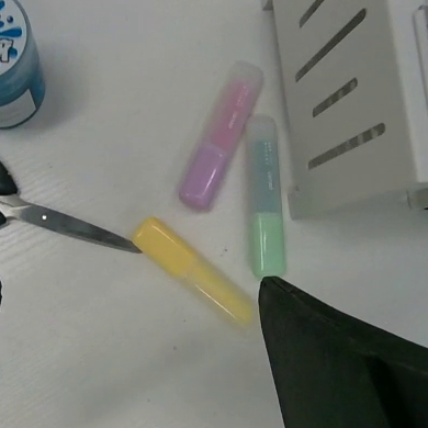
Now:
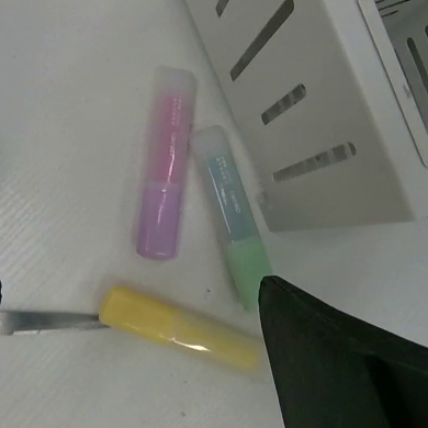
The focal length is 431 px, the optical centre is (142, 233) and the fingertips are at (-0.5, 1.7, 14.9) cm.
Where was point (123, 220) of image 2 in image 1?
[173, 170]
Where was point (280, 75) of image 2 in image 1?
[338, 72]
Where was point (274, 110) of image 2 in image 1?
[323, 105]
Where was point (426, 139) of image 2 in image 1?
out of view
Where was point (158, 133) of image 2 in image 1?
[223, 108]
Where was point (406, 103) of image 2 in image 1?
out of view
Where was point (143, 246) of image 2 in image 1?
[184, 192]
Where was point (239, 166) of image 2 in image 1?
[280, 157]
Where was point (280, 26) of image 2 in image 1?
[350, 31]
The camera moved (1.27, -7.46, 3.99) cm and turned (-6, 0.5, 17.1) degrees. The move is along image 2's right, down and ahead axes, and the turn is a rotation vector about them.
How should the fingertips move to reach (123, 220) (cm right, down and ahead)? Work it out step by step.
In image 1: (173, 170)
Lens distortion: small
With the camera's turn undone = (173, 170) rotated by (6, -0.5, -17.1) degrees = (143, 118)
Disparity in y = 118 - 220 = -102 px
Pixels from centre = 118 - 233 = -115 px
Depth = (focal length * move down - pixels from centre * move ahead) / disparity = (431 * (-7.46) - (-115) * 3.99) / (-102) = (-3215.26 - (-458.85)) / (-102) = -2756.41 / (-102) = 27.0 cm
Right of the camera = (x - centre x) * depth / focal length = (123 - 142) * 27.0 / 431 = -1.2 cm
Down from the camera = (y - centre y) * depth / focal length = (220 - 233) * 27.0 / 431 = -0.8 cm
Offset = (right, down, depth) - fingertips = (-1.2, -0.8, 27.0) - (-0.5, 1.7, 14.9) = (-0.7, -2.5, 12.1) cm
Would the fingertips close on that exact spot? no
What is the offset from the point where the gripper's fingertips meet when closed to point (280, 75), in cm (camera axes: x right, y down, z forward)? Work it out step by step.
In image 1: (338, 72)
Lens distortion: small
With the camera's turn undone = (338, 72) rotated by (6, -0.5, -17.1) degrees = (278, -34)
Disparity in y = -34 - 75 = -109 px
Pixels from centre = -34 - 233 = -267 px
Depth = (focal length * move down - pixels from centre * move ahead) / disparity = (431 * (-7.46) - (-267) * 3.99) / (-109) = (-3215.26 - (-1065.33)) / (-109) = -2149.93 / (-109) = 19.7 cm
Right of the camera = (x - centre x) * depth / focal length = (280 - 142) * 19.7 / 431 = 6.3 cm
Down from the camera = (y - centre y) * depth / focal length = (75 - 233) * 19.7 / 431 = -7.2 cm
Offset = (right, down, depth) - fingertips = (6.3, -7.2, 19.7) - (-0.5, 1.7, 14.9) = (6.8, -8.9, 4.8) cm
Would the fingertips close on that exact spot? no
